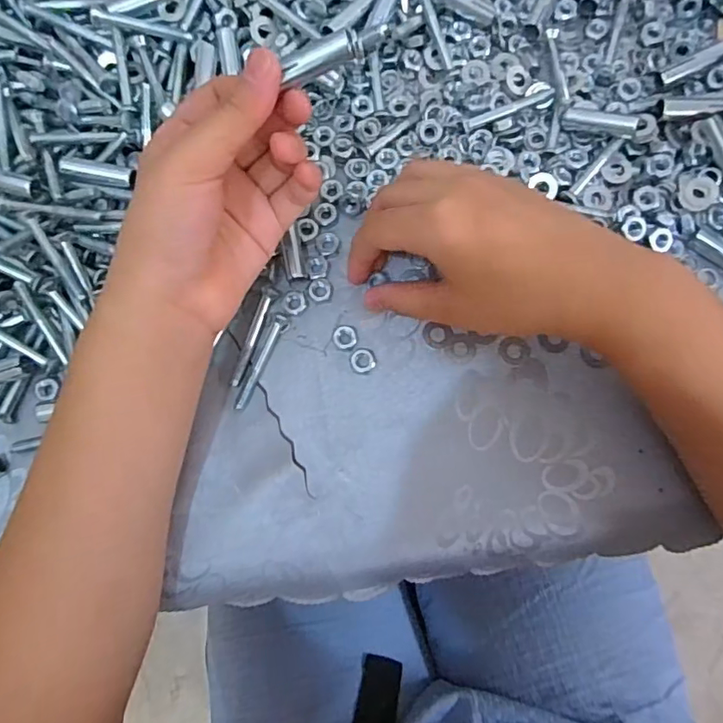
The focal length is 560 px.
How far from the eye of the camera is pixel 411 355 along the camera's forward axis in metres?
0.304

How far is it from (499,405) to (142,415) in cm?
17.8

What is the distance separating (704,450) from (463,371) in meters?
0.116

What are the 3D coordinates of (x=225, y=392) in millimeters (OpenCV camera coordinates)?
(-74, 17, 302)

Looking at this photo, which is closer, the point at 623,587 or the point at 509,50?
the point at 509,50

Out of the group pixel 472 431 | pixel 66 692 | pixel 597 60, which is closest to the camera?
pixel 66 692

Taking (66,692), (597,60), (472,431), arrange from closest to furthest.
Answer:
(66,692), (472,431), (597,60)

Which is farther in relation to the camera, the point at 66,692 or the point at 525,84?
the point at 525,84

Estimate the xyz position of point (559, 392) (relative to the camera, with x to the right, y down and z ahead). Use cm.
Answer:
(10.6, 1.7, 29.9)

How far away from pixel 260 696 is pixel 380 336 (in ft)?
1.080

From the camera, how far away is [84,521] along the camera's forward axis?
0.239 metres

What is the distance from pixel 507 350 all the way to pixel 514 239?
8.2 cm

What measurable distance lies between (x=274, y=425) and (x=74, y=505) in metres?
0.101

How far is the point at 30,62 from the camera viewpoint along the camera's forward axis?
325 millimetres

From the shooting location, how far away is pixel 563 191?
306mm

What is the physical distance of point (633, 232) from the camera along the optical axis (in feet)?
0.977

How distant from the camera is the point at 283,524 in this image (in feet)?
0.951

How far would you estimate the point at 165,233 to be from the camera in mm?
220

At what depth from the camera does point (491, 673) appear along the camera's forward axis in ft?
1.470

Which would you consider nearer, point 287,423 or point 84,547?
point 84,547

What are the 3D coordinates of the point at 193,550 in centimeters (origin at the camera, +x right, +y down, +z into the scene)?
(-8.7, 9.9, 29.0)

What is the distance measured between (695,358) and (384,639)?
0.355 m

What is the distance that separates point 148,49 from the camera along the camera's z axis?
0.325 metres
